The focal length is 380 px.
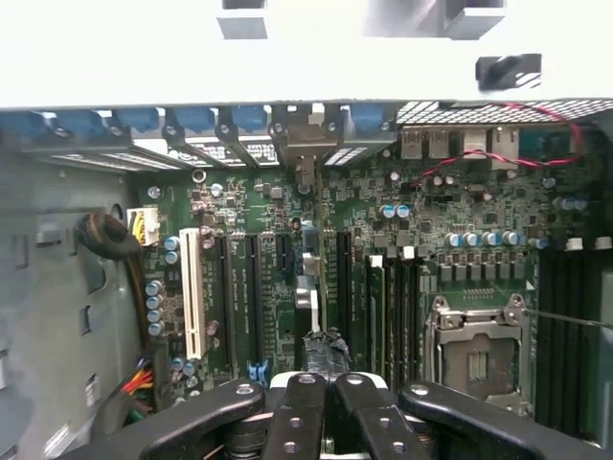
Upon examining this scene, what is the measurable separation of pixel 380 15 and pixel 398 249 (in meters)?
0.164

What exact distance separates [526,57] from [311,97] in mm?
62

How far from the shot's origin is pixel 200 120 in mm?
132

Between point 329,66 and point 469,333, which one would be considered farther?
point 469,333

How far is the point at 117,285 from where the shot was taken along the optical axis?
234 mm

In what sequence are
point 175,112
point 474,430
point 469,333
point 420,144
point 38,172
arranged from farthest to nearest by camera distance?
point 469,333, point 420,144, point 38,172, point 175,112, point 474,430

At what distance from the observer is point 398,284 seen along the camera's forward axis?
0.259 metres

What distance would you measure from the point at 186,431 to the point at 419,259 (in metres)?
0.196

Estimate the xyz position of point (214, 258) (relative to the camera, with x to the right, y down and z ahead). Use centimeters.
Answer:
(-6.2, 1.6, 25.4)

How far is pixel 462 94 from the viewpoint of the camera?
0.105 m

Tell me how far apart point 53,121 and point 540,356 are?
321mm

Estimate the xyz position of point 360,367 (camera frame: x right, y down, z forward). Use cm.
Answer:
(3.8, 9.3, 26.3)

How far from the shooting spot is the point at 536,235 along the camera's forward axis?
10.34 inches

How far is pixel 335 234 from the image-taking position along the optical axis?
257 mm

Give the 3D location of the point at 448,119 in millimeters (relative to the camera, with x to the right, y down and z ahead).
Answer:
(80, -64, 210)

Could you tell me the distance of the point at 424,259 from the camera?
10.18 inches

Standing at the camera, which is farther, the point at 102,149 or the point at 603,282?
the point at 603,282

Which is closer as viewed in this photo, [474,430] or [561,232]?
[474,430]

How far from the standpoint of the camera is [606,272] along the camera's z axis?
0.265m

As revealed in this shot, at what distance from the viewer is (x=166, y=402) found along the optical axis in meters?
0.250

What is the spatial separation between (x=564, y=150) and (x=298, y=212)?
0.187 metres

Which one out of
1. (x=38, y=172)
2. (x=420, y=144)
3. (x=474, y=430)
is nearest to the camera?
(x=474, y=430)
